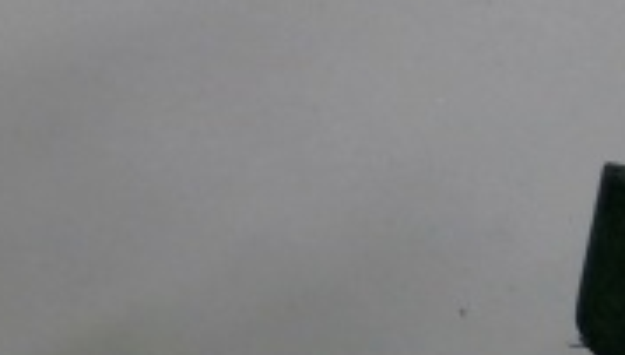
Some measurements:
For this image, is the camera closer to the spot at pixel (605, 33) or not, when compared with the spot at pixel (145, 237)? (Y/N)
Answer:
N
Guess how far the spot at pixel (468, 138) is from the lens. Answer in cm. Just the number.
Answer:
15.8
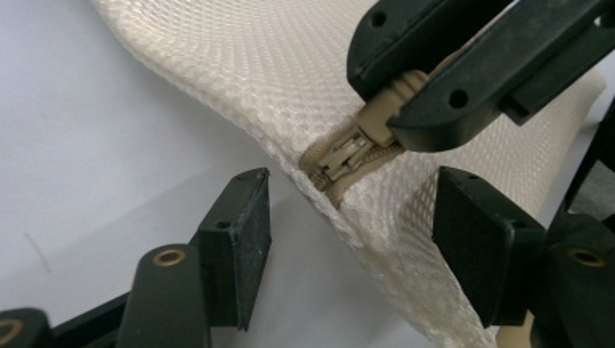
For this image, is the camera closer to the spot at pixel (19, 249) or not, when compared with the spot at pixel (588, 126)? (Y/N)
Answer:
Y
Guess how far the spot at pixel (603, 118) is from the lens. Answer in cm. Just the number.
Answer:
26.0
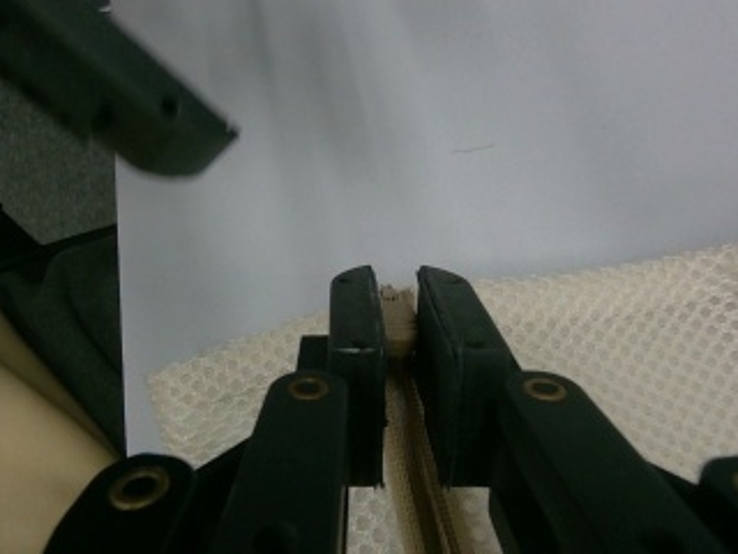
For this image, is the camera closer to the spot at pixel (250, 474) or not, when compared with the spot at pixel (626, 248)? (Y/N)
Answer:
Y
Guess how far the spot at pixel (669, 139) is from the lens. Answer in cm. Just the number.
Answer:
15.8
